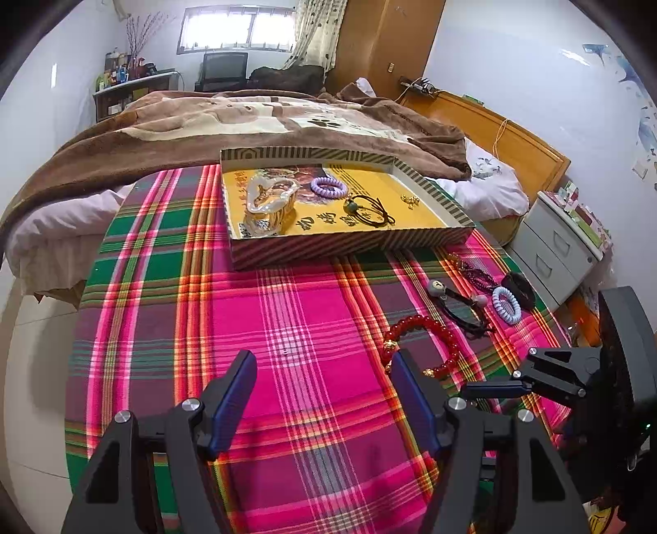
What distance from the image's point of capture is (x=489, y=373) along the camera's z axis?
195 mm

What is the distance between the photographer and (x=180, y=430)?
0.06 metres

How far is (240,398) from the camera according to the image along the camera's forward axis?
0.09 m

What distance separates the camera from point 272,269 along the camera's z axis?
224 mm

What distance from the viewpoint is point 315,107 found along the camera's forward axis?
3.883ft

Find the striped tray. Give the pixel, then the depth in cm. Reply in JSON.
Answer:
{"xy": [352, 246], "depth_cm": 24.8}

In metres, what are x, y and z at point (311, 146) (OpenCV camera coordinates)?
(-0.041, -0.400, 0.634)

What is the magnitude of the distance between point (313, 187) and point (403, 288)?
0.18 metres

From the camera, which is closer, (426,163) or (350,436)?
(350,436)

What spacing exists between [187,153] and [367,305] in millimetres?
520

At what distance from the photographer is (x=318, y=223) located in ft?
0.92

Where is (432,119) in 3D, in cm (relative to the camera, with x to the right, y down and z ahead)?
(82.2, -129.4, 150.3)

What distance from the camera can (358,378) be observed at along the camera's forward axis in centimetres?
17.2

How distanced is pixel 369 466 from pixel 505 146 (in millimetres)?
1725

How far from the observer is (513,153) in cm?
103.4

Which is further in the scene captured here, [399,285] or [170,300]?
[399,285]

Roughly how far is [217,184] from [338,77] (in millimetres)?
2368

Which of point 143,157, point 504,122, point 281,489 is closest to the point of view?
point 281,489

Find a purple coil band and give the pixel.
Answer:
(329, 187)
